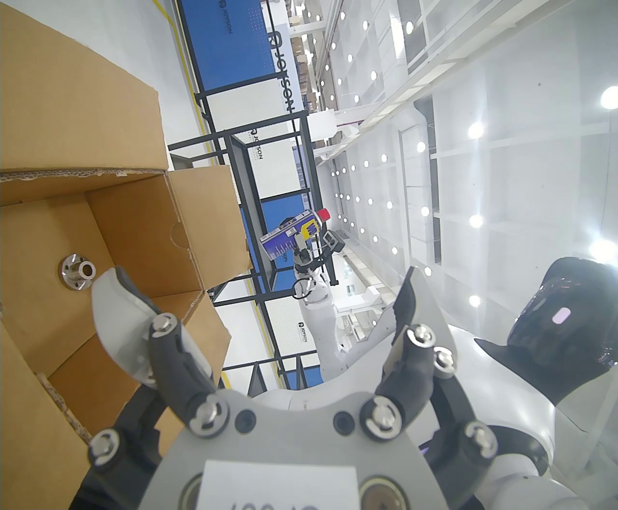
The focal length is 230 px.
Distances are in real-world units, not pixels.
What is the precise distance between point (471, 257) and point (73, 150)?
6.16 metres

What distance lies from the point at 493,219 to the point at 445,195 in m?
1.18

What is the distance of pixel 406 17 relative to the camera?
4.29m

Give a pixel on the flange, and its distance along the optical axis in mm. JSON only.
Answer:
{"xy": [76, 271], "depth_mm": 328}

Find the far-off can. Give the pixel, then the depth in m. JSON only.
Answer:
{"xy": [294, 233], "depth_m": 0.584}

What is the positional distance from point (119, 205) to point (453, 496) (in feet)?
1.66

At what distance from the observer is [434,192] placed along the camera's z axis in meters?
5.57

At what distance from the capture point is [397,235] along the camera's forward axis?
21.746 ft

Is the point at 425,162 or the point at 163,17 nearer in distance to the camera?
the point at 163,17

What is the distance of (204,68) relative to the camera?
2573 mm

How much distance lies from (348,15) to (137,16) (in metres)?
6.03

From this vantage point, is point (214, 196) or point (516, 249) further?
point (516, 249)

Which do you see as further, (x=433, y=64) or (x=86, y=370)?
(x=433, y=64)

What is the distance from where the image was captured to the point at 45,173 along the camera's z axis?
176 millimetres

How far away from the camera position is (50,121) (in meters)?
0.17

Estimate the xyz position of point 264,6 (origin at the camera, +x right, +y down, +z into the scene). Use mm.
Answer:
(-347, -2827, 2396)

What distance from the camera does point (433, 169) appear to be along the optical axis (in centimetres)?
548.1

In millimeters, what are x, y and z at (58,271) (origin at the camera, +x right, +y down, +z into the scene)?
(-338, 18, 310)

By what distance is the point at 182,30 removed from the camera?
240.3cm
